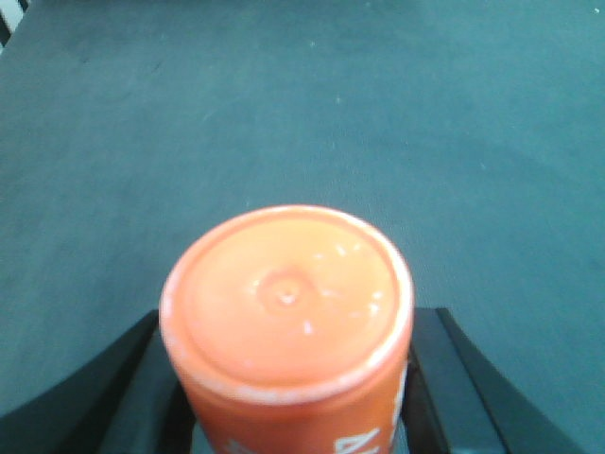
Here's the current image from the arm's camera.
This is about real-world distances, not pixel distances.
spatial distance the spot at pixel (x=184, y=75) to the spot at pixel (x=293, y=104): 15.0 cm
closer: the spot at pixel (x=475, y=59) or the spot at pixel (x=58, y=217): The spot at pixel (x=58, y=217)
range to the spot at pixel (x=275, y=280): 8.8 cm
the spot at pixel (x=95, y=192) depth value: 46.7 cm
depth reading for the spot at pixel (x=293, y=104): 54.4 cm
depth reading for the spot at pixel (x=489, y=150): 48.5 cm
